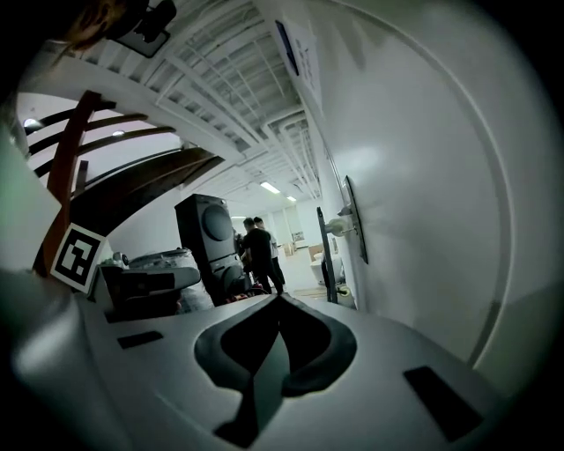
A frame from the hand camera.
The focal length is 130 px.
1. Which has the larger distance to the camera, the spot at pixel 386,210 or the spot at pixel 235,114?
The spot at pixel 235,114
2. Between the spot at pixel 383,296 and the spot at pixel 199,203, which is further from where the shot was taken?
The spot at pixel 199,203
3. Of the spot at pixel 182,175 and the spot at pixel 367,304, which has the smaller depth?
The spot at pixel 367,304
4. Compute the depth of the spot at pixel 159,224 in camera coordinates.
Around 1846 mm
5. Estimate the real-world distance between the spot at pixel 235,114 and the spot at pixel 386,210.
Around 1557 mm
